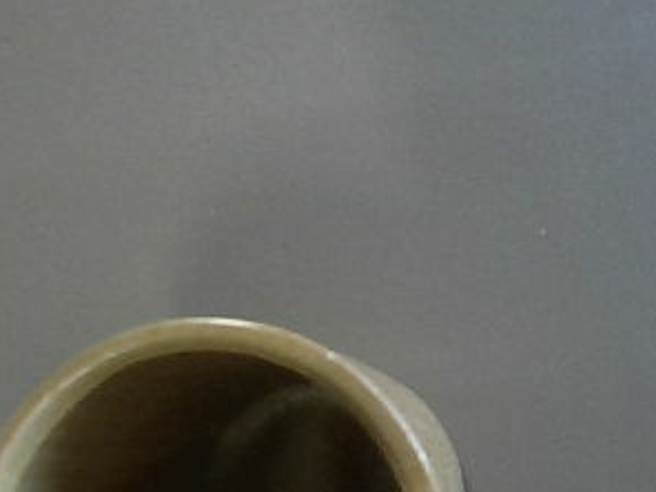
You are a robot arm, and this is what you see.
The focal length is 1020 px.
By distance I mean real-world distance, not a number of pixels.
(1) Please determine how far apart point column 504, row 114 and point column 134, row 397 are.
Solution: 153 mm
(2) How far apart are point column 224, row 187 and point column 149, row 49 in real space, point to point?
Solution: 49 mm
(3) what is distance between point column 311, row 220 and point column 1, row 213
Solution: 95 mm
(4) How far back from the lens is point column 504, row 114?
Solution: 307 mm
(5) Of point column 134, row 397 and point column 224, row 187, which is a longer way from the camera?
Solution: point column 224, row 187
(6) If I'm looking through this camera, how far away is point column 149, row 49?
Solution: 324 mm
